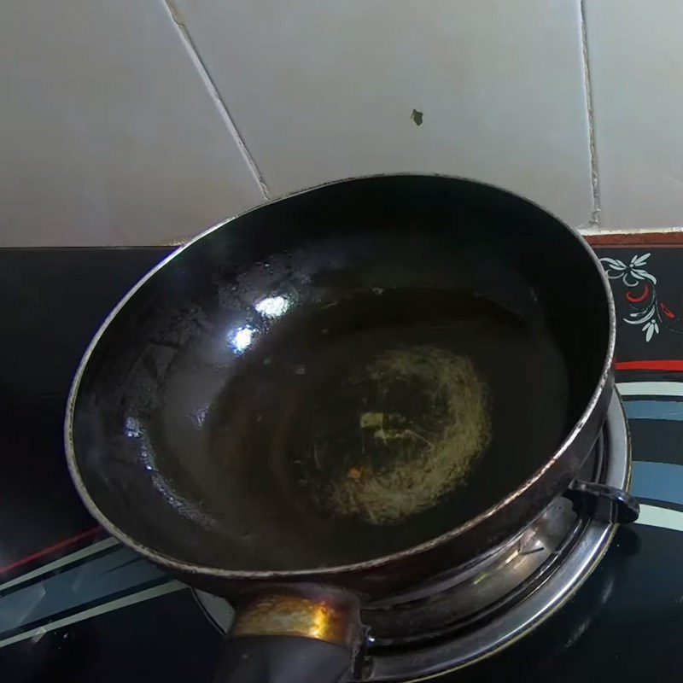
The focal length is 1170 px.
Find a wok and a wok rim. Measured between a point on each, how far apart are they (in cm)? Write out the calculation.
Wok: at (342, 401), depth: about 62.2 cm
Wok rim: at (354, 565), depth: about 46.2 cm
Offset in the image plane: about 5.7 cm
Depth offset = 62.2 - 46.2 = 16.0 cm
Straight-line distance = sqrt(offset in the image plane^2 + depth offset^2) = sqrt(5.7^2 + 16.0^2) = 17.0 cm
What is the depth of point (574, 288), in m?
0.571
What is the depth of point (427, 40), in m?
0.633
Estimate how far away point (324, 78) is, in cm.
66.6
